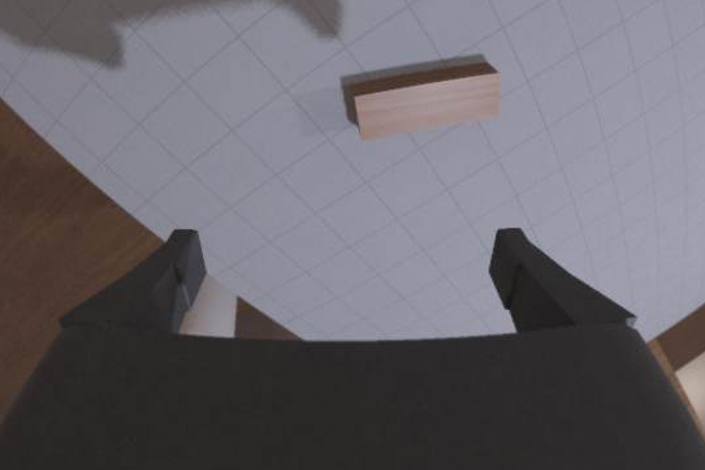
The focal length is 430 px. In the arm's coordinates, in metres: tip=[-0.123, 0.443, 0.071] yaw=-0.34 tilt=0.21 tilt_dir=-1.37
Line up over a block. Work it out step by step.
Block: at (425, 99)
Spot straight below the gripper: (322, 96)
Gap right in the image ≈ 0.057 m
Gap up in the image ≈ 0.004 m
Image right, in the arm's axes = (cos(yaw), sin(yaw)) = (cos(-0.34), sin(-0.34)) = (0.943, -0.333)
Image up, in the arm's axes = (-sin(yaw), cos(yaw)) = (0.333, 0.943)
Move = gap right * image right + gap up * image up = 0.057 * (0.943, -0.333) + 0.004 * (0.333, 0.943) = (0.055, -0.015) m
New position = tip + move = (-0.123, 0.443) + (0.055, -0.015) = (-0.068, 0.428) m
Distance to move = sqrt(0.055^2 + (-0.015)^2) = 0.057 m
Lined up to begin with (within 0.02 m)? 0.057 >= 0.02, so no
